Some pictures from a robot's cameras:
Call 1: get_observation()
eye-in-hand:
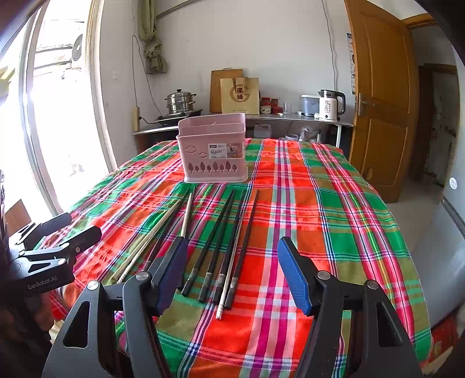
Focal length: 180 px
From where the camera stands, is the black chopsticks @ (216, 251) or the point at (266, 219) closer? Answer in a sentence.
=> Of the black chopsticks @ (216, 251) and the point at (266, 219), the lower depth value goes to the black chopsticks @ (216, 251).
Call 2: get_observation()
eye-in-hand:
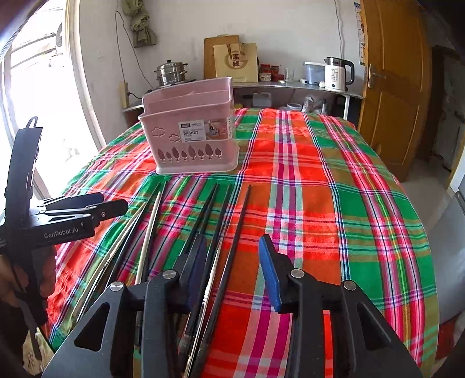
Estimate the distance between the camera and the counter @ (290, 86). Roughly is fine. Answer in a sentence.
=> Along the camera's viewing axis, the counter @ (290, 86) is 38 inches out.
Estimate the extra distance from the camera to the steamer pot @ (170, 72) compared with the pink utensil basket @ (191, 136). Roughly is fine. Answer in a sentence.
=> Seen from the camera, the steamer pot @ (170, 72) lies further off than the pink utensil basket @ (191, 136) by about 34 inches.
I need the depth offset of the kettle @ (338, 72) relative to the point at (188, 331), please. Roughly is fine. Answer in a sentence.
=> Taking the point at (188, 331) as the reference, the kettle @ (338, 72) is farther away by 26 inches.
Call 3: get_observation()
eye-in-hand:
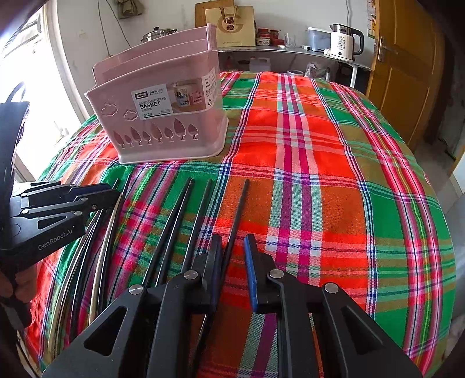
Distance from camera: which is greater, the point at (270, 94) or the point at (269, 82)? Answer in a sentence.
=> Comparing the point at (269, 82) and the point at (270, 94), the more distant object is the point at (269, 82).
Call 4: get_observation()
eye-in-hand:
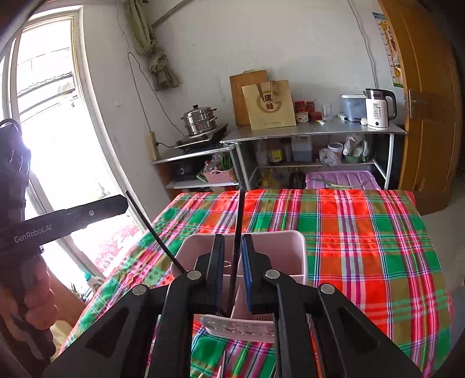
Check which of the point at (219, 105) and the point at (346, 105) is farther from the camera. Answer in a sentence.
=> Of the point at (219, 105) and the point at (346, 105), the one farther from the camera is the point at (219, 105).
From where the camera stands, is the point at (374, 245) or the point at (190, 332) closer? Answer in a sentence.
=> Comparing the point at (374, 245) with the point at (190, 332), the nearer to the camera is the point at (190, 332).
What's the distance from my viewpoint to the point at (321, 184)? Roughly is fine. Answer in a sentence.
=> Seen from the camera, the point at (321, 184) lies at a depth of 44 inches.
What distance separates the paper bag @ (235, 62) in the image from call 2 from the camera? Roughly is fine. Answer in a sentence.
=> The depth of the paper bag @ (235, 62) in the image from call 2 is 41 inches.
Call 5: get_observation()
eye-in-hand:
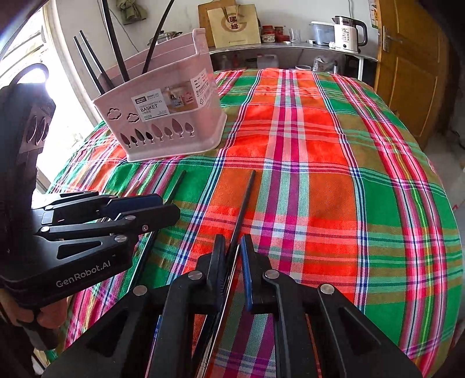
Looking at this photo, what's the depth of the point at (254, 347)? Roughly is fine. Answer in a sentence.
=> The point at (254, 347) sits 3 inches from the camera.
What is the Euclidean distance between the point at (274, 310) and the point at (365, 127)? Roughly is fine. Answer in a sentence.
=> The distance from the point at (274, 310) to the point at (365, 127) is 10 inches.
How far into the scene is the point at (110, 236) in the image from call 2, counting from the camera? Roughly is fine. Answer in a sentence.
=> The depth of the point at (110, 236) in the image from call 2 is 8 inches.
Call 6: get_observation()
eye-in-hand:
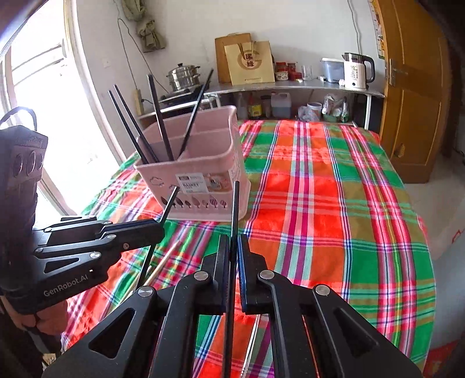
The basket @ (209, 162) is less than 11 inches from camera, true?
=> Yes
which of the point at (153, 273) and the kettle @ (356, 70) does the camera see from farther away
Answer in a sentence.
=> Measured from the camera, the farther of the point at (153, 273) and the kettle @ (356, 70) is the kettle @ (356, 70).
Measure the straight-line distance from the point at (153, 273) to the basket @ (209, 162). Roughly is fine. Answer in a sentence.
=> A straight line from the point at (153, 273) to the basket @ (209, 162) would be 7 inches long.
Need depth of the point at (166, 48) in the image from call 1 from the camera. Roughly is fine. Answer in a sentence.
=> The point at (166, 48) in the image from call 1 appears at a camera distance of 53 inches.
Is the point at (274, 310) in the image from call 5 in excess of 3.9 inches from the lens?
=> No
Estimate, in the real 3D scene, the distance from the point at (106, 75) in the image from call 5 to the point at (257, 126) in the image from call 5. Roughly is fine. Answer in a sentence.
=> A string stretched from the point at (106, 75) in the image from call 5 to the point at (257, 126) in the image from call 5 would measure 9 inches.
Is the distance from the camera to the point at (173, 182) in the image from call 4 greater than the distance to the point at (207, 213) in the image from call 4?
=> Yes
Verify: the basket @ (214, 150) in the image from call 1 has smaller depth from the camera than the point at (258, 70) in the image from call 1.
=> Yes
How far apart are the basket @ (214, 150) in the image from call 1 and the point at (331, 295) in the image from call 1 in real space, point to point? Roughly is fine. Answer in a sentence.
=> The straight-line distance between the basket @ (214, 150) in the image from call 1 and the point at (331, 295) in the image from call 1 is 14 inches.
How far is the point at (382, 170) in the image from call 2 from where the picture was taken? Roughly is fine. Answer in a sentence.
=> The depth of the point at (382, 170) in the image from call 2 is 10 inches.
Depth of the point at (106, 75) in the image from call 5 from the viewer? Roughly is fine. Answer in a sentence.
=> Relative to the camera, the point at (106, 75) in the image from call 5 sits at a depth of 6 inches.
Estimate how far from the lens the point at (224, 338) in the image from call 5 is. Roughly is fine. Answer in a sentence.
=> The depth of the point at (224, 338) in the image from call 5 is 4 inches.
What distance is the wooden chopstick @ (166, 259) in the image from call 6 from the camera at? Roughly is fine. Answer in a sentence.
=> The wooden chopstick @ (166, 259) in the image from call 6 is at a depth of 9 inches.
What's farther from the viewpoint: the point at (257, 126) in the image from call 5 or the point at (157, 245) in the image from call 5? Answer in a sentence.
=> Between the point at (257, 126) in the image from call 5 and the point at (157, 245) in the image from call 5, the one lying at greater depth is the point at (257, 126) in the image from call 5.
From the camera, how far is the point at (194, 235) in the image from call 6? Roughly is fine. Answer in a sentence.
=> The camera sees the point at (194, 235) in the image from call 6 at a depth of 10 inches.
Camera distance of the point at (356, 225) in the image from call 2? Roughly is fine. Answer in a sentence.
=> Seen from the camera, the point at (356, 225) in the image from call 2 lies at a depth of 7 inches.
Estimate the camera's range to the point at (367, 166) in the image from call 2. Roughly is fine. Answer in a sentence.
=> By my estimate, the point at (367, 166) in the image from call 2 is 10 inches from the camera.
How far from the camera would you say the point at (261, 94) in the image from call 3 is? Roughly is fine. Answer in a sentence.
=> By my estimate, the point at (261, 94) in the image from call 3 is 11 inches from the camera.
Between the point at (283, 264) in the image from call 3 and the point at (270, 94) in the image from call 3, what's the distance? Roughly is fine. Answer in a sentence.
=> The 3D distance between the point at (283, 264) in the image from call 3 and the point at (270, 94) in the image from call 3 comes to 12 inches.
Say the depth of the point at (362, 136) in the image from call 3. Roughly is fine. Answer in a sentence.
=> The depth at the point at (362, 136) in the image from call 3 is 8 inches.
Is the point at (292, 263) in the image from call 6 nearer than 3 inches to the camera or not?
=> No
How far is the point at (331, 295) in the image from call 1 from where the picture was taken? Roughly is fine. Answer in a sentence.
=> The point at (331, 295) in the image from call 1 has a depth from the camera of 2 inches.
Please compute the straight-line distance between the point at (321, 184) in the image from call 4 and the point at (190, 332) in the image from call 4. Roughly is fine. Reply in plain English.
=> Straight-line distance, the point at (321, 184) in the image from call 4 to the point at (190, 332) in the image from call 4: 49 inches.
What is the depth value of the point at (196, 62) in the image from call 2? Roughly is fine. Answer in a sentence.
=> The distance between the lens and the point at (196, 62) in the image from call 2 is 51 inches.
